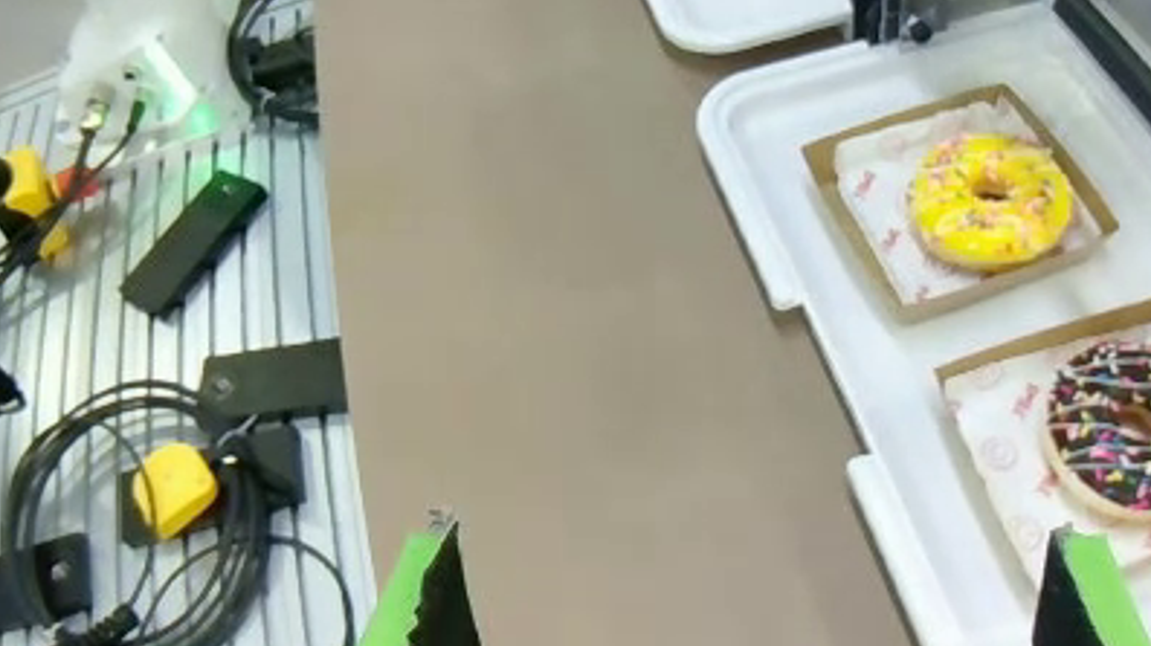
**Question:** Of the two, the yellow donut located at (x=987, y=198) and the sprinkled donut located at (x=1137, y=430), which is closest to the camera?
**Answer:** In the depth comparison of the yellow donut located at (x=987, y=198) and the sprinkled donut located at (x=1137, y=430), the closer one is the sprinkled donut.

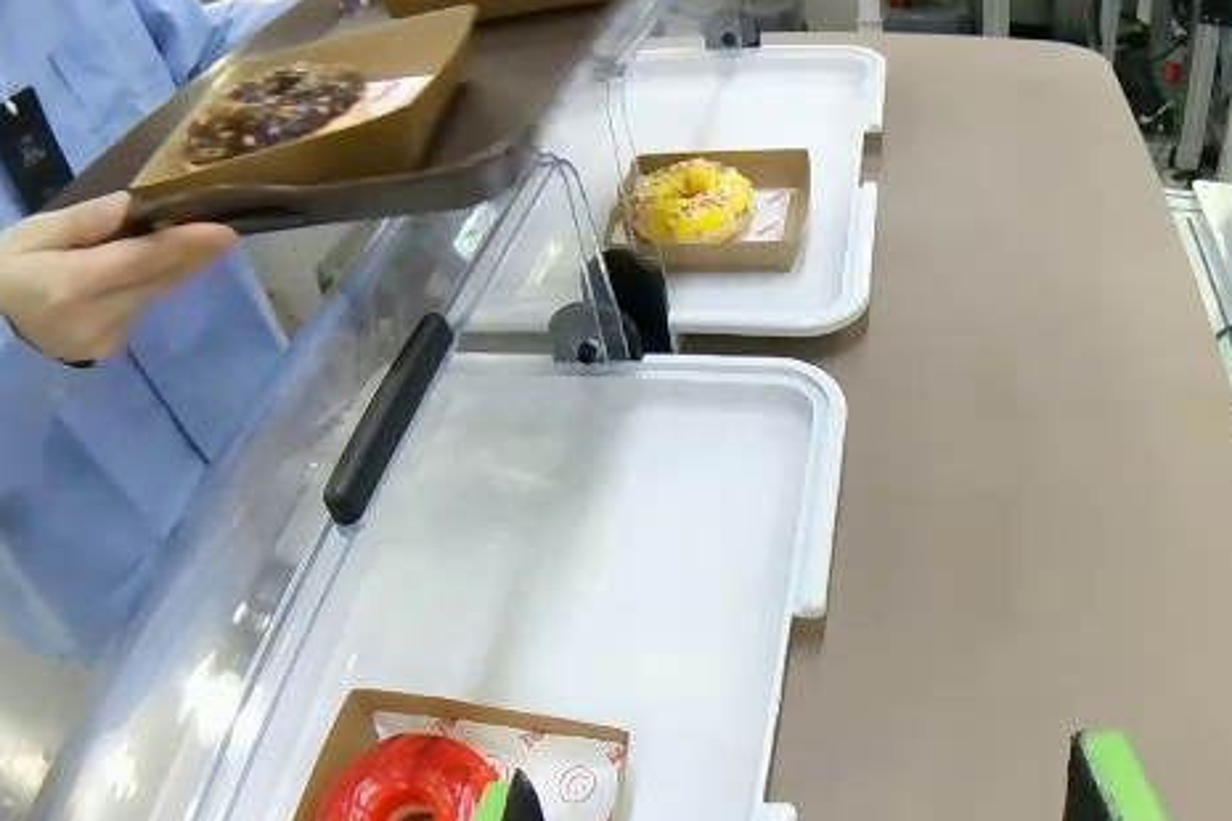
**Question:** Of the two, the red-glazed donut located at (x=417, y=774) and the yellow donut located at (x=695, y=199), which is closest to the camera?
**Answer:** In the depth comparison of the red-glazed donut located at (x=417, y=774) and the yellow donut located at (x=695, y=199), the closer one is the red-glazed donut.

